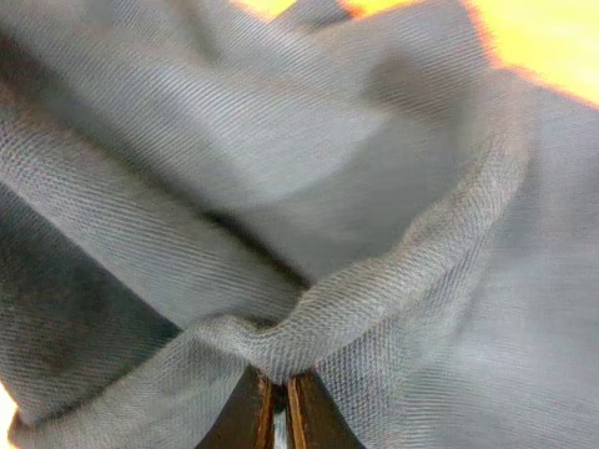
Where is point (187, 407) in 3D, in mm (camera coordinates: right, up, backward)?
(-31, -50, -110)

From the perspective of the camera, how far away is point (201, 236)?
11.2 cm

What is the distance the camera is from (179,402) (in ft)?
0.36

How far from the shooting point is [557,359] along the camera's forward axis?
13.7 centimetres

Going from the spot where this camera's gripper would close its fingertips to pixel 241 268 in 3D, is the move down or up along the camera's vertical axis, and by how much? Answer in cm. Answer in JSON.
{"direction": "up", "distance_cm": 2.2}

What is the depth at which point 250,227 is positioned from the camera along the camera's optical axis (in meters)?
0.13

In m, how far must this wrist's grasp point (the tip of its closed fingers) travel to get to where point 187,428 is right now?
0.04

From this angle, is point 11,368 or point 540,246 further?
point 540,246

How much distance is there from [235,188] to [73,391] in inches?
2.98

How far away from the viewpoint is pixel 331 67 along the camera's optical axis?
0.13m

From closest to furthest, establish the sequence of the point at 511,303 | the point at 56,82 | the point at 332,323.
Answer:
the point at 332,323
the point at 56,82
the point at 511,303

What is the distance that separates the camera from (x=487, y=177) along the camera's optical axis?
120 millimetres

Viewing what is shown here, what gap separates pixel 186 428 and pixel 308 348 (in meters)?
0.05

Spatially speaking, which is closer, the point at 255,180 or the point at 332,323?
the point at 332,323

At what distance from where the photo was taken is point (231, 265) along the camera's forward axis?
0.365 feet

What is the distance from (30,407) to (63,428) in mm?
12

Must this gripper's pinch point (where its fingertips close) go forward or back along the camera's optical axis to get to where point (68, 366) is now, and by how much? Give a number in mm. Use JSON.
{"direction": "forward", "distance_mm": 21}

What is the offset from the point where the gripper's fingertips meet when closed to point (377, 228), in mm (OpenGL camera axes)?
(28, 33, -33)

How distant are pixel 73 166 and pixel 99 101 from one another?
0.03m

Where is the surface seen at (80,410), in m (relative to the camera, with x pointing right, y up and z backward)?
(-0.062, -0.053, -0.111)

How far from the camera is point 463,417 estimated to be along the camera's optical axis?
132 millimetres

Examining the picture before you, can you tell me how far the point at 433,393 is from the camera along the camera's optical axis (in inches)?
5.05

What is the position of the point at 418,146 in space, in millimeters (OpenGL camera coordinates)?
(37, 24, -128)

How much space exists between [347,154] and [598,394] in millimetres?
115

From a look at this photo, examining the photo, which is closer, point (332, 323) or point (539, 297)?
point (332, 323)

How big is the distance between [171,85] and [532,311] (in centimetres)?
13.7

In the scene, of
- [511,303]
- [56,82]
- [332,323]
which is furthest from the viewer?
[511,303]
